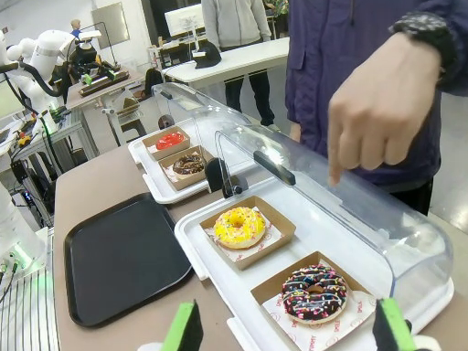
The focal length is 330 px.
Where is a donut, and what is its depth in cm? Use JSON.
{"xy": [315, 292], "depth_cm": 44.3}
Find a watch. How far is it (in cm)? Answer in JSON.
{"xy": [427, 28], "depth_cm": 25.4}
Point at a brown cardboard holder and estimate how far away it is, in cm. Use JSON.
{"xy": [272, 216], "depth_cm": 62.6}
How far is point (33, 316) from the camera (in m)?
0.67
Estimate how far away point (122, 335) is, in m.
0.47
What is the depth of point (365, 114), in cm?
26.7
